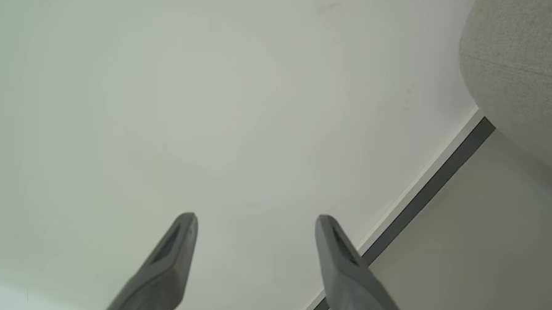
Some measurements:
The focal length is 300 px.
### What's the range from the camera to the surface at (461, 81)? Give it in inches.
Depth: 25 inches.

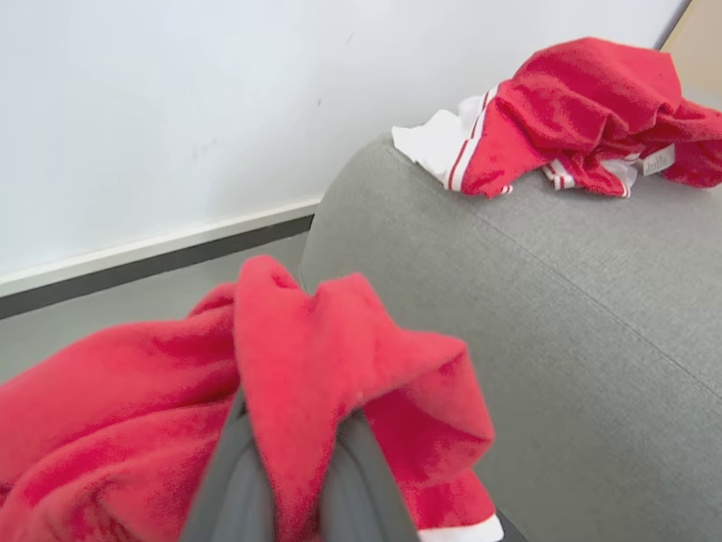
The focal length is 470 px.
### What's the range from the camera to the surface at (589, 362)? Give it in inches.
Depth: 16 inches.

